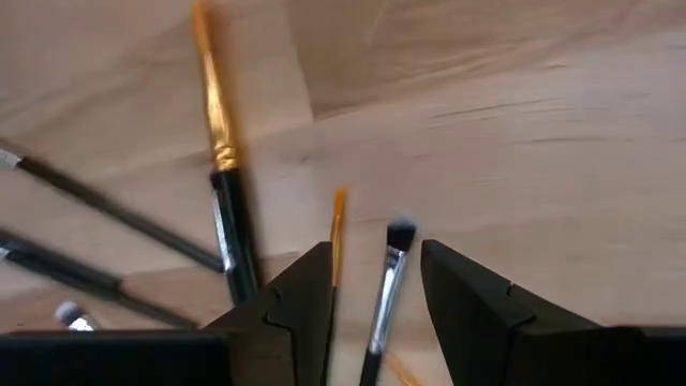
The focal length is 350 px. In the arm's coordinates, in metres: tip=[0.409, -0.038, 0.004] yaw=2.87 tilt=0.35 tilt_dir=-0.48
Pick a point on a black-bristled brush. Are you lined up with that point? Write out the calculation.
Black-bristled brush: pixel (388, 281)
Where the gripper would land: (390, 240)
Offset right in the picture: about 0.000 m
Offset up in the picture: about -0.016 m
Picture right, in the arm's axes = (cos(yaw), sin(yaw)) = (cos(2.87), sin(2.87)) = (-0.963, 0.268)
Picture up, in the arm's axes = (-sin(yaw), cos(yaw)) = (-0.268, -0.963)
Move = offset right * picture right + offset up * picture up = 0.000 * (-0.963, 0.268) + (-0.016) * (-0.268, -0.963) = (0.004, 0.015) m
Target = tip + move = (0.409, -0.038) + (0.004, 0.015) = (0.413, -0.023) m
Length of the move = sqrt(0.004^2 + 0.015^2) = 0.016 m
Lined up (within 0.02 m)? 0.016 < 0.02, so yes
